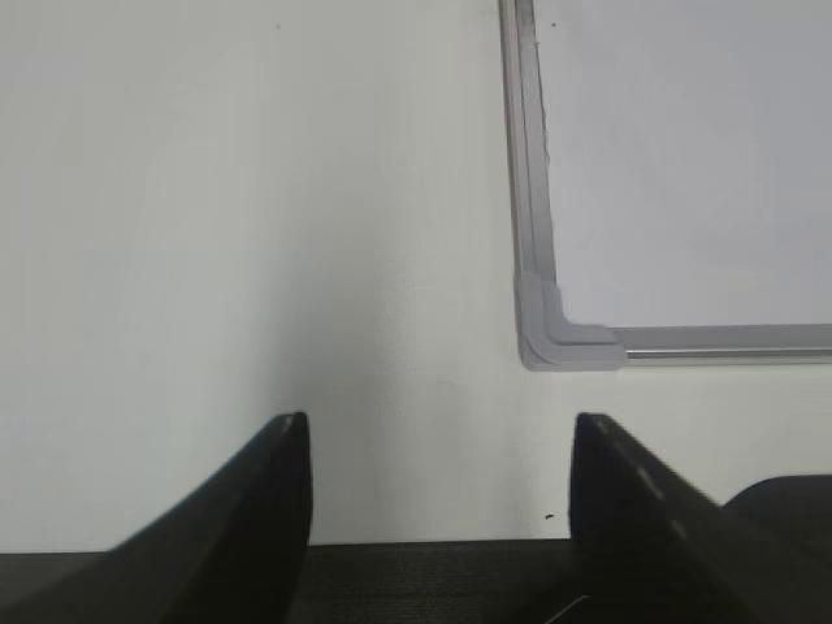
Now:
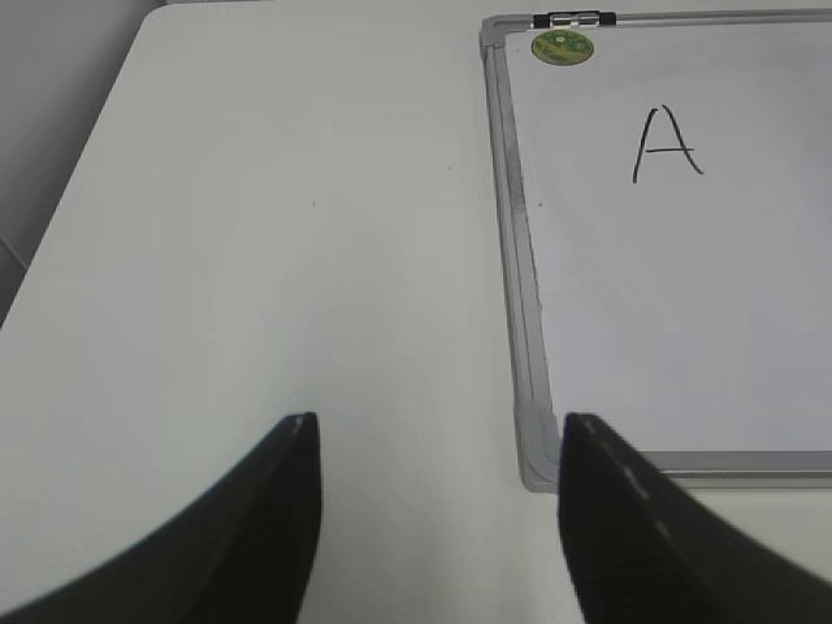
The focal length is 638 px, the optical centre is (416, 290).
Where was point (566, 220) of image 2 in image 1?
[583, 44]
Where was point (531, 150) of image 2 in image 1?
out of view
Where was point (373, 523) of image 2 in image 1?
[363, 406]
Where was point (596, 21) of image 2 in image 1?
out of view
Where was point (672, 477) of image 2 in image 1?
[683, 352]
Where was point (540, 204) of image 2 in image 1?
[552, 23]
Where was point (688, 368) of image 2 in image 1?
[712, 229]
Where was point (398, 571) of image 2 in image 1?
[390, 454]
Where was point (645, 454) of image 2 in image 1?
[656, 328]
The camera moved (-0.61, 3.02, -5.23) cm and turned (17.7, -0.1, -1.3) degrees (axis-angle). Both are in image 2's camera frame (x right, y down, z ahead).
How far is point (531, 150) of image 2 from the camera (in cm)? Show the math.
Same point in image 1: out of view, so can't triangulate
Depth ≈ 51.2 cm
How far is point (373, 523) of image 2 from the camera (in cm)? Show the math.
Same point in image 1: (363, 406)
Lens distortion: small
With the camera's turn undone = (363, 406) rotated by (-17.7, 0.1, 1.3) degrees = (353, 628)
Shift in y = 628 - 523 = 105 px
Pixels from centre = 628 - 290 = 338 px
Depth = (focal length · move down - pixels from centre · move ahead) / shift = (638 · 3.02 - 338 · (-5.23)) / 105 = (1926.76 - (-1767.74)) / 105 = 3694.5 / 105 = 35.2 cm
